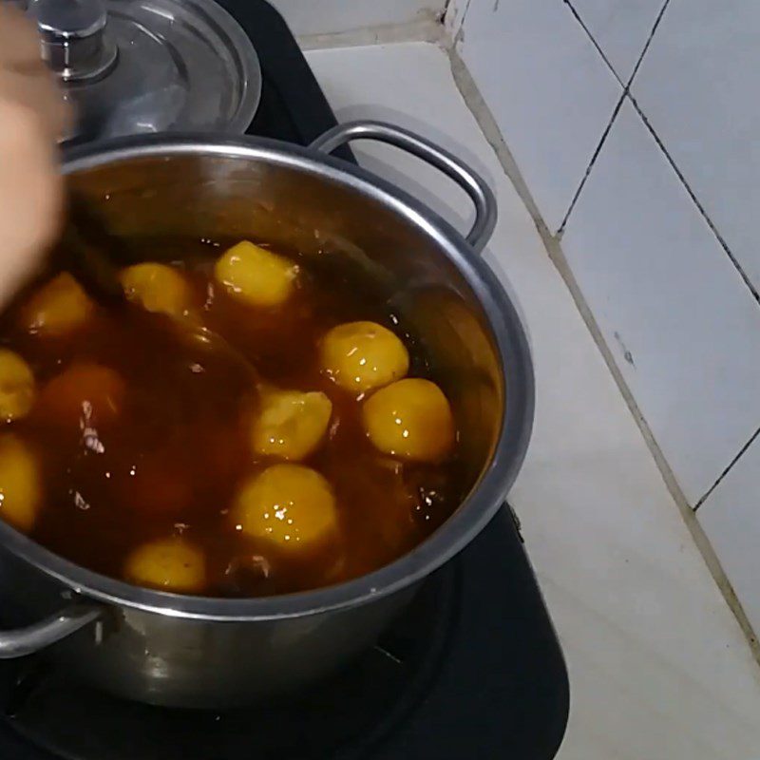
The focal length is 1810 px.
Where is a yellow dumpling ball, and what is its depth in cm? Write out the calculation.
Pixel: (287, 507)
Edge pixels: (235, 502), (336, 512)
Apparent span = sqrt((336 - 235)^2 + (512 - 502)^2) = 101 px
True span: about 4.1 cm
Distance = focal length * true span / apparent span = 1810 * 4.1 / 101 = 73.5 cm
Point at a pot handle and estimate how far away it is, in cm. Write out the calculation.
Pixel: (427, 156)
Edge pixels: (337, 125), (495, 211)
Apparent span = sqrt((495 - 337)^2 + (211 - 125)^2) = 180 px
True span: about 7.7 cm
Distance = focal length * true span / apparent span = 1810 * 7.7 / 180 = 77.4 cm
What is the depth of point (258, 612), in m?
0.624
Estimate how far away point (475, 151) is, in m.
1.005
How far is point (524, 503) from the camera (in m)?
0.861
